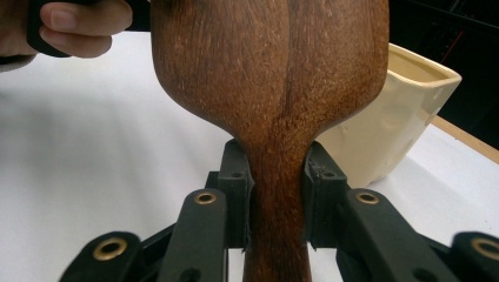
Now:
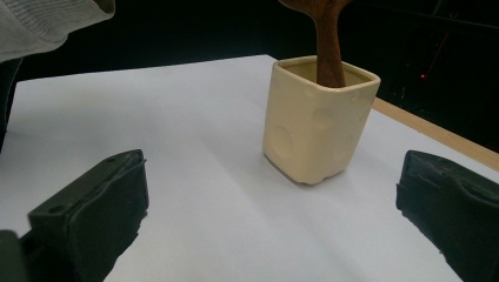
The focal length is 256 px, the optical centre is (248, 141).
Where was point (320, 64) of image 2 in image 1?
moved
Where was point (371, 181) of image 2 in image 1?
[415, 191]
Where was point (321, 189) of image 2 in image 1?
hidden
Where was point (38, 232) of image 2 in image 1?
on the gripper
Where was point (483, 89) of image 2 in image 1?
[487, 97]
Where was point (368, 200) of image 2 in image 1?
[417, 213]
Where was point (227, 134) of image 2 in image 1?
hidden
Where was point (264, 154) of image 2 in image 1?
hidden
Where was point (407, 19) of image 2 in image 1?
[429, 14]
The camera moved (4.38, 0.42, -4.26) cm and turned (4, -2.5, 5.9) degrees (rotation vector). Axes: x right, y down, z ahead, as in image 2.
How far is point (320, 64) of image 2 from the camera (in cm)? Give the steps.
Match in image 1: it moved, so can't triangulate
Depth by eye ≈ 22.6 cm
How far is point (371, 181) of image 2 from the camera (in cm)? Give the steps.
Match in image 1: (415, 191)
Lens distortion: small
With the camera's turn undone = (415, 191) rotated by (-4, 2.5, -5.9) degrees = (439, 193)
Shift in x = 439 - 371 = 68 px
Pixels from centre = 439 - 248 = 191 px
Depth = (focal length · move right - pixels from centre · move ahead) / shift = (256 · 4.38 - 191 · (-4.26)) / 68 = (1121.28 - (-813.66)) / 68 = 1934.94 / 68 = 28.5 cm
